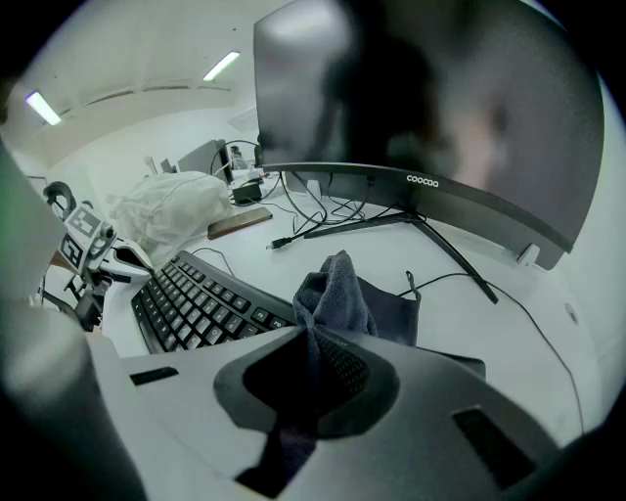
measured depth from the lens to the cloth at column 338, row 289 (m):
0.114
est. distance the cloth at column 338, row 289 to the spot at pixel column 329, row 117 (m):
0.238
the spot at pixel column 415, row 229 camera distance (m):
0.249
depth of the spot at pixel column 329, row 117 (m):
0.177
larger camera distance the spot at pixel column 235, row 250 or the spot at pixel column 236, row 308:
spot at pixel column 235, row 250
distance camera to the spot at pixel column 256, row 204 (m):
0.425
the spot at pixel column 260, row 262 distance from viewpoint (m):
0.222
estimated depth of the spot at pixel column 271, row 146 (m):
0.256
